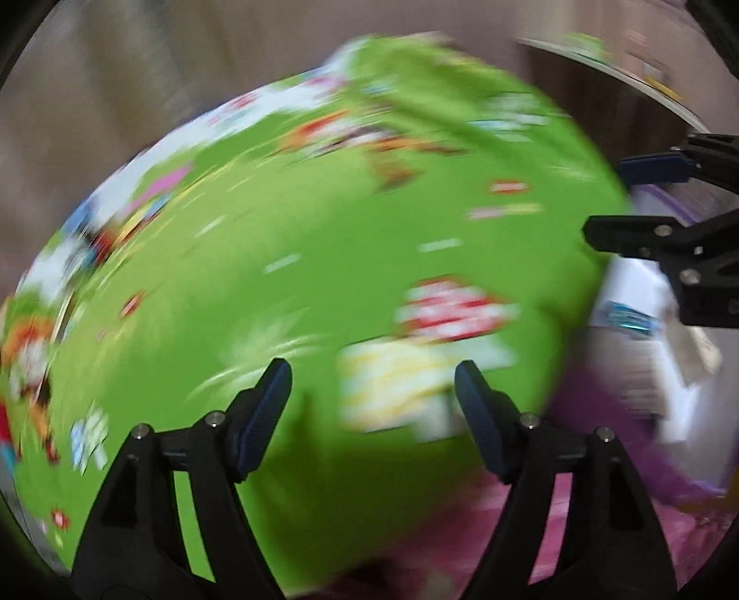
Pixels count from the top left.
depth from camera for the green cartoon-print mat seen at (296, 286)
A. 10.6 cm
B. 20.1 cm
B
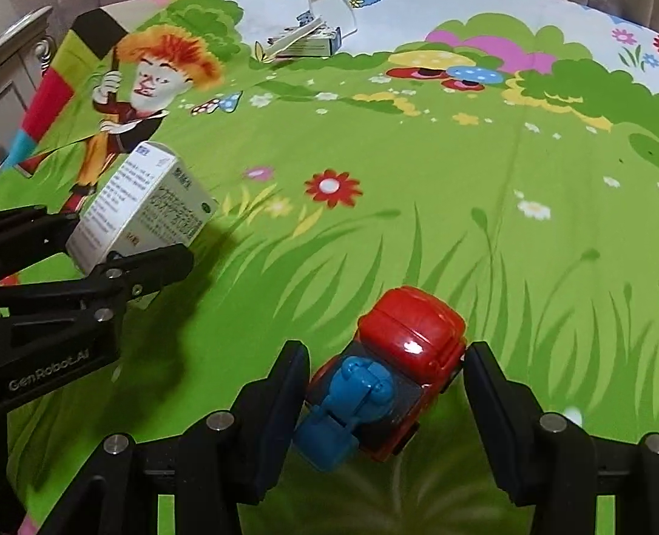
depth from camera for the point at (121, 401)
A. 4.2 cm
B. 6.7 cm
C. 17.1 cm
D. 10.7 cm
C
